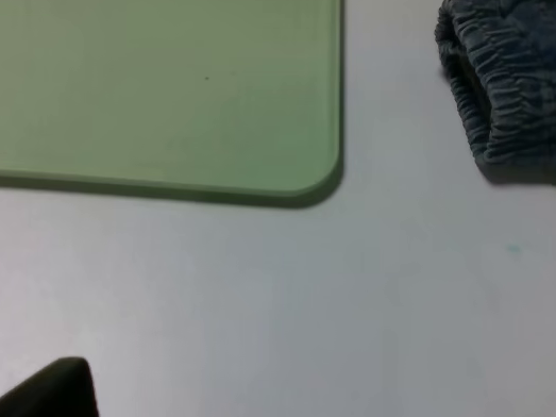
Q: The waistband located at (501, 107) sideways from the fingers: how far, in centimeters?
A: Probably 10 cm to the right.
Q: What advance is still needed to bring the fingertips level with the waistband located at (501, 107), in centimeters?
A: Something like 28 cm.
